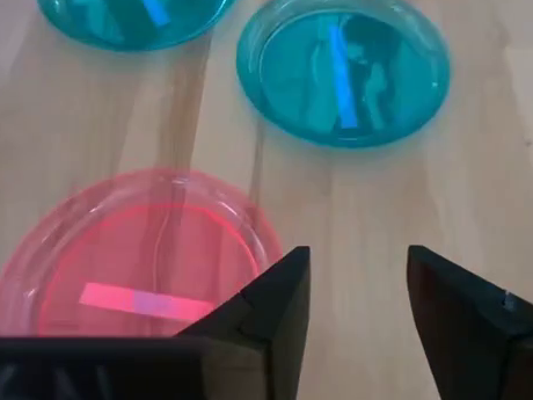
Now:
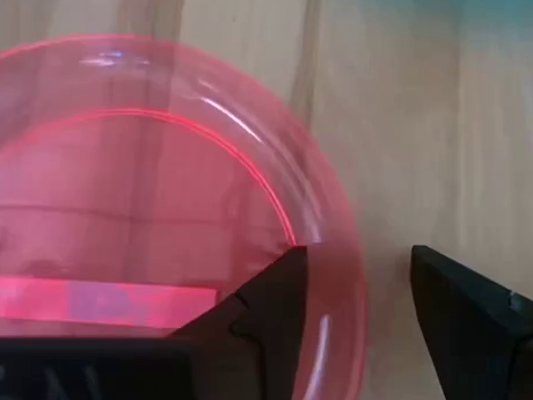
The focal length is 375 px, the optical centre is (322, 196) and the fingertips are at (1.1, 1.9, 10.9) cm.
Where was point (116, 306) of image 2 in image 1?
[156, 307]
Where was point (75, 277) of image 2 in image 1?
[134, 287]
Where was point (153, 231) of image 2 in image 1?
[176, 264]
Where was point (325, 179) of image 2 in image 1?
[268, 233]
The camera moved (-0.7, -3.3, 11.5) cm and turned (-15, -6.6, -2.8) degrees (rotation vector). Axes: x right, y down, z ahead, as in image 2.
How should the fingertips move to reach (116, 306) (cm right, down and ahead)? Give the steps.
Match in image 1: (156, 307)
Lens distortion: small
Corrected for the turn = (156, 307) rotated by (15, 6.6, 2.8) degrees = (208, 197)
Disparity in y = 197 - 306 = -109 px
Pixels from centre = 197 - 196 = 1 px
Depth = (focal length * move down - pixels from centre * move ahead) / disparity = (375 * (-3.3) - 1 * 11.5) / (-109) = (-1237.5 - 11.5) / (-109) = -1249 / (-109) = 11.5 cm
Right of the camera = (x - centre x) * depth / focal length = (116 - 322) * 11.5 / 375 = -6.3 cm
Down from the camera = (y - centre y) * depth / focal length = (306 - 196) * 11.5 / 375 = 3.4 cm
Offset = (right, down, depth) - fingertips = (-6.3, 3.4, 11.5) - (1.1, 1.9, 10.9) = (-7.4, 1.5, 0.6) cm
Between the fingers? no
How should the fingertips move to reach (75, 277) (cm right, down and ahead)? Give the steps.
Match in image 1: (134, 287)
Lens distortion: small
Corrected for the turn = (134, 287) rotated by (15, 6.6, 2.8) degrees = (188, 178)
Disparity in x = 188 - 75 = 113 px
Pixels from centre = 188 - 322 = -134 px
Depth = (focal length * move right - pixels from centre * move ahead) / disparity = (375 * (-0.7) - (-134) * 11.5) / 113 = (-262.5 - (-1541)) / 113 = 1278.5 / 113 = 11.3 cm
Right of the camera = (x - centre x) * depth / focal length = (75 - 322) * 11.3 / 375 = -7.4 cm
Down from the camera = (y - centre y) * depth / focal length = (277 - 196) * 11.3 / 375 = 2.4 cm
Offset = (right, down, depth) - fingertips = (-7.4, 2.4, 11.3) - (1.1, 1.9, 10.9) = (-8.5, 0.5, 0.4) cm
Between the fingers? no
